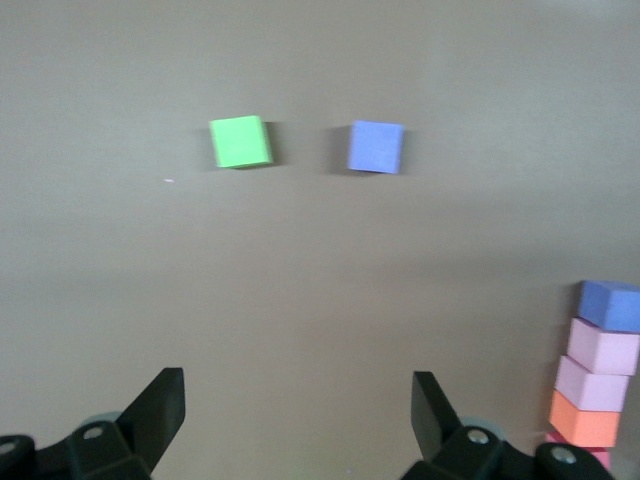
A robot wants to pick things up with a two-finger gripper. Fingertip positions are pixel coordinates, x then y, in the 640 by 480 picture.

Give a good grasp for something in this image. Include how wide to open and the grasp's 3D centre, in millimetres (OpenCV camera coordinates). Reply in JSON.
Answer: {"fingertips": [[213, 148], [274, 139]], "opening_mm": 84, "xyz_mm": [-107, -137, 527]}

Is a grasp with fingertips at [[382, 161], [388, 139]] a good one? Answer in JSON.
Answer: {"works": false, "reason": "too_narrow"}

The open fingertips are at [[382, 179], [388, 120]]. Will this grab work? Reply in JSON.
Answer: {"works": true}

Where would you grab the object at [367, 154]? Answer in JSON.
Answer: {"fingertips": [[343, 146], [402, 151]]}

